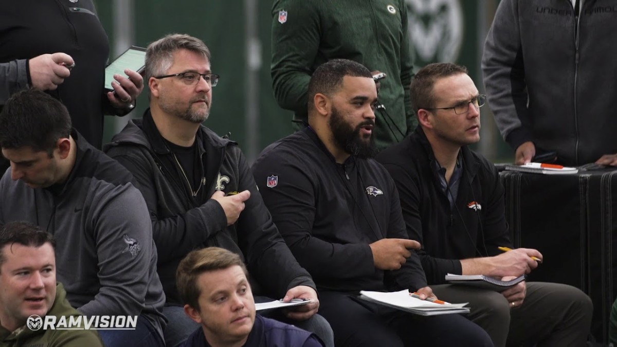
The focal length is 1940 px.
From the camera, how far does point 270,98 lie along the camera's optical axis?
22.0 meters

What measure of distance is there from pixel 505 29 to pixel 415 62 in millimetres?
11940

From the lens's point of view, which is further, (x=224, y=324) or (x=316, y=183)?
(x=316, y=183)

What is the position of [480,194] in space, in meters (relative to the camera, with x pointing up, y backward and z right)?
(-0.11, -10.34, 0.92)

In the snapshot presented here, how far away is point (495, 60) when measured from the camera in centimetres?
1198

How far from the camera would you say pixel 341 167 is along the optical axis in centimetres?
954

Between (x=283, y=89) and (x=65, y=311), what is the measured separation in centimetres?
406

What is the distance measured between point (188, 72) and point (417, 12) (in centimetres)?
1516

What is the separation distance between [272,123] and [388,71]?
37.1 feet

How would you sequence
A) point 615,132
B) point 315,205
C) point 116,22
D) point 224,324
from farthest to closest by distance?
point 116,22 > point 615,132 > point 315,205 > point 224,324

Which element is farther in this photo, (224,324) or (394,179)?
(394,179)

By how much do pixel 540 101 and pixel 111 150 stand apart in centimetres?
395

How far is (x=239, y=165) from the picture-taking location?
347 inches

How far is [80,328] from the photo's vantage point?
20.9 feet

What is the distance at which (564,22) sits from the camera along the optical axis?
11.3 meters

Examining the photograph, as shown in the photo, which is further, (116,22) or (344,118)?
(116,22)

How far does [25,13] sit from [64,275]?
1.34 meters

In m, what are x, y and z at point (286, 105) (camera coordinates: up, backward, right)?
(0.37, -10.37, -0.12)

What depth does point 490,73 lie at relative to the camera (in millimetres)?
12062

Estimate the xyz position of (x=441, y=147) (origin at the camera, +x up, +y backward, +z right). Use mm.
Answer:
(136, -10258, 702)

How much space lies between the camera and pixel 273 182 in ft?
30.1

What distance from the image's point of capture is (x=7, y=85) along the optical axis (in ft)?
25.5

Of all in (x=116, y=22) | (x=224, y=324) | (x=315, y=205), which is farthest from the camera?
(x=116, y=22)
